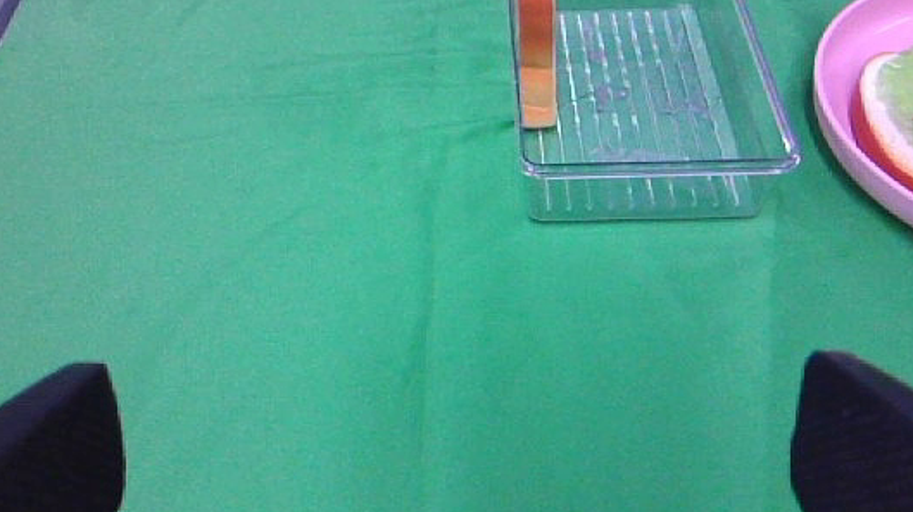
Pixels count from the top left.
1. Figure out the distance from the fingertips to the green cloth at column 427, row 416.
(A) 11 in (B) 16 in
A
